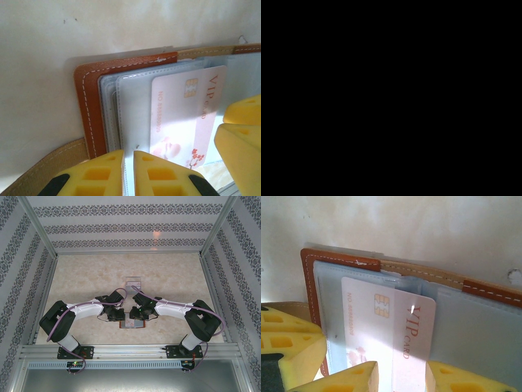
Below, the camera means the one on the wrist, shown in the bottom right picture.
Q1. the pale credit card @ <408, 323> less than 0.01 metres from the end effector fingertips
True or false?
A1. false

